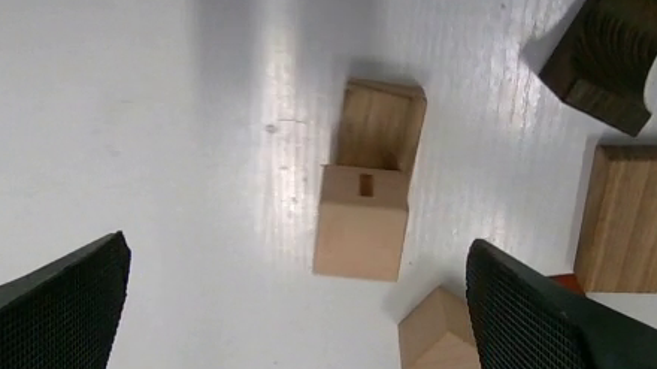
Would a block dropped immediately to the image-left of the dark brown arch crowd the space between the dark brown arch and the light tan cube located at (362, 220)?
Yes
If the arm picks up objects in order from the right of the image to the left, which does it grab first, the light tan cube located at (362, 220) or the dark brown arch?
The dark brown arch
Cropping slivers off the image's upper edge, which object is lost sooner, the small tan cube located at (444, 342) or the tan bar?
The tan bar
If this image were projected onto a see-through screen, is the tan bar on the left or right for viewers behind the screen?
Left
Should the camera pan left to bring the small tan cube located at (444, 342) to the centre of the shot?
No
